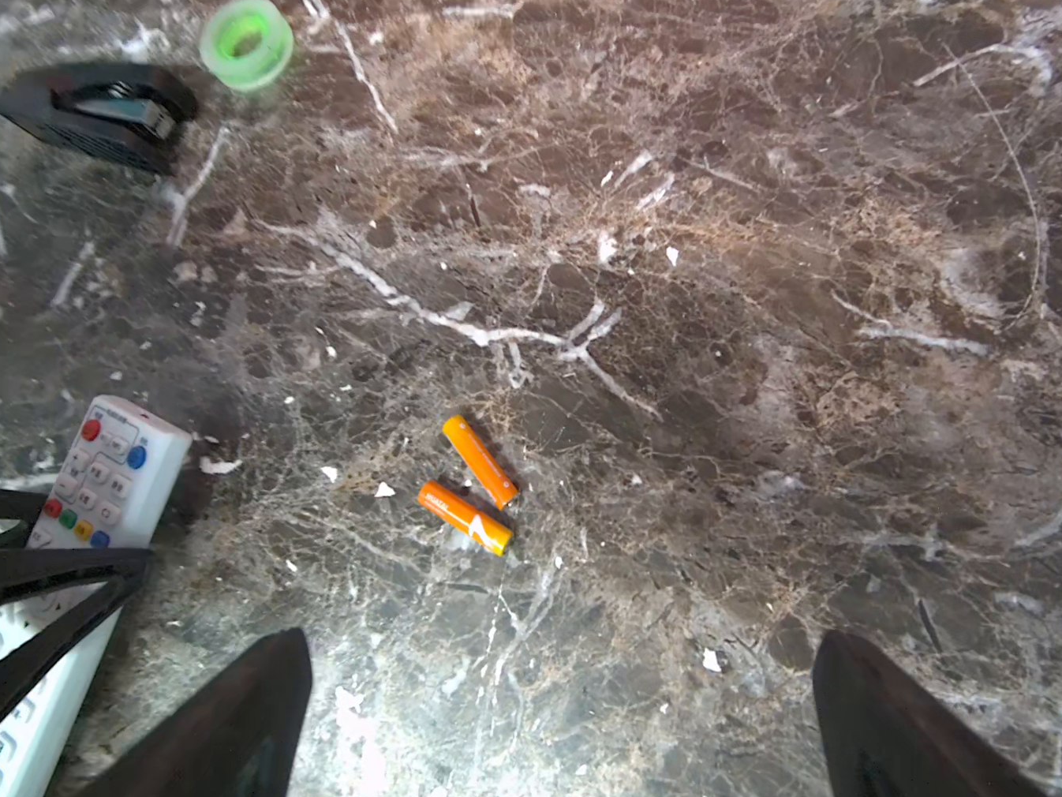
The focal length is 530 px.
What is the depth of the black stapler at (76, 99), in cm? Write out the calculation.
Physical size: about 9.6 cm
Edges: (10, 82), (181, 126)
Size in pixels = sqrt((181 - 10)^2 + (126 - 82)^2) = 177 px
Distance from the camera = focal length * physical size / size in pixels = 530 * 9.6 / 177 = 28.7 cm
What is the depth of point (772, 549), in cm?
20.9
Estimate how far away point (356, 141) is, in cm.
28.8
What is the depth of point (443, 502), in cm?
22.3
